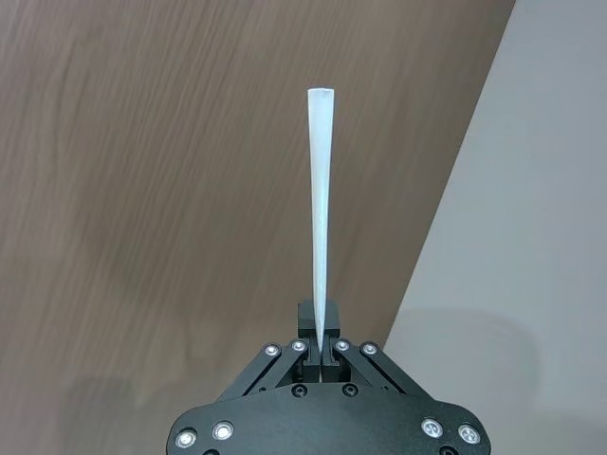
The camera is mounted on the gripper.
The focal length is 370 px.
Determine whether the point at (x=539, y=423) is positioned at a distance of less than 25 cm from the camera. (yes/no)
no
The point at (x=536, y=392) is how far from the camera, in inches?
22.2 in
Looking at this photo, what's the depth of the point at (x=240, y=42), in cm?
28.1 cm
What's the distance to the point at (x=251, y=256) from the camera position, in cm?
37.6 cm
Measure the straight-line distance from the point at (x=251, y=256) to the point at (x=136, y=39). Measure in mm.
214 mm
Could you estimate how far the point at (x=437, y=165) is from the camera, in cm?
65.5 cm
